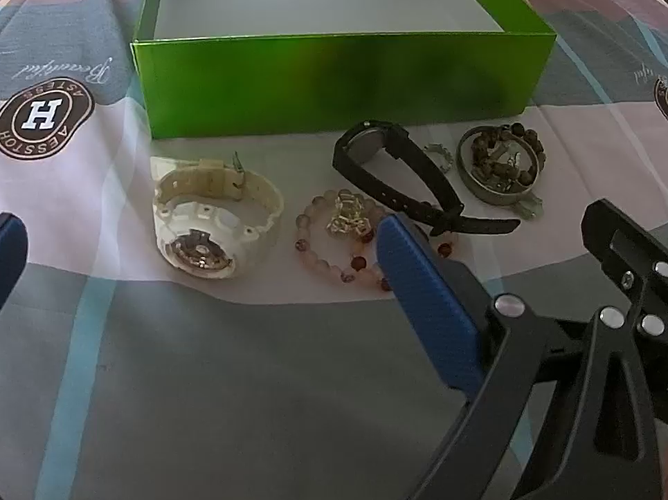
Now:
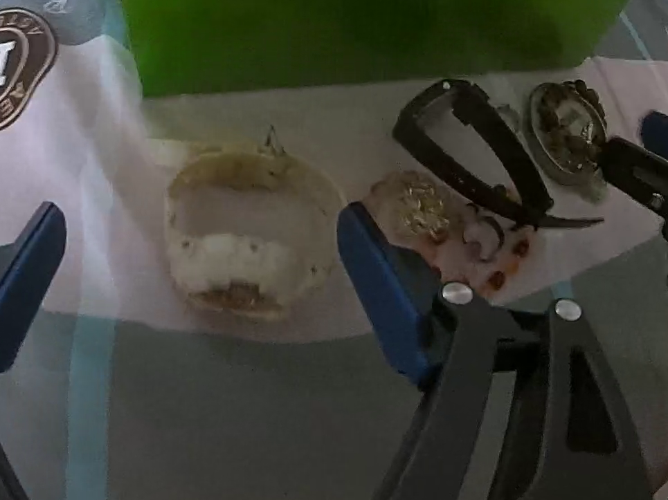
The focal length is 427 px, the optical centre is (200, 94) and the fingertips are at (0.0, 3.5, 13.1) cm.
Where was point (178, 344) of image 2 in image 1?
[160, 294]
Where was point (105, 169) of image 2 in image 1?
[121, 183]
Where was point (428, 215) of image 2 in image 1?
[355, 218]
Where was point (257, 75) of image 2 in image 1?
[234, 123]
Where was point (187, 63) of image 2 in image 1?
[187, 115]
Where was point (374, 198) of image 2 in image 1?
[314, 207]
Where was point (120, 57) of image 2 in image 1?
[138, 111]
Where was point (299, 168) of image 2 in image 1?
[254, 181]
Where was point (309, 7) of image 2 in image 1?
[283, 73]
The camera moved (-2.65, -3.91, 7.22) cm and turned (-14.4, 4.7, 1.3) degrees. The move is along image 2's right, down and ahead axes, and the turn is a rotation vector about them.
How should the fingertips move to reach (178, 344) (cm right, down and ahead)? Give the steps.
In image 1: (160, 294)
Lens distortion: large, but it mostly cancels out here
With the camera's turn undone = (160, 294) rotated by (14.4, -4.7, -1.3) degrees = (132, 177)
Shift in y = 177 - 344 = -167 px
Pixels from centre = 177 - 94 = 83 px
Depth = (focal length * move down - pixels from centre * move ahead) / shift = (427 * (-3.91) - 83 * 7.22) / (-167) = (-1669.57 - 599.26) / (-167) = -2268.83 / (-167) = 13.6 cm
Right of the camera ~ -0.8 cm
Down from the camera ~ 9.1 cm
Offset = (right, down, depth) - fingertips = (-0.8, 9.1, 13.6) - (0.0, 3.5, 13.1) = (-0.8, 5.6, 0.5) cm
If I closed now, would that point be between the fingertips? no
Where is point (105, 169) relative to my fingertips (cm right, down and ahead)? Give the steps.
In image 1: (121, 183)
Lens distortion: small
With the camera's turn undone = (121, 183) rotated by (14.4, -4.7, -1.3) degrees = (87, 77)
Shift in y = 77 - 169 = -92 px
Pixels from centre = 77 - 94 = -17 px
Depth = (focal length * move down - pixels from centre * move ahead) / shift = (427 * (-3.91) - (-17) * 7.22) / (-92) = (-1669.57 - (-122.74)) / (-92) = -1546.83 / (-92) = 16.8 cm
Right of the camera ~ -3.9 cm
Down from the camera ~ 3.1 cm
Offset = (right, down, depth) - fingertips = (-3.9, 3.1, 16.8) - (0.0, 3.5, 13.1) = (-3.9, -0.4, 3.7) cm
If I closed now, would that point be between the fingertips? no
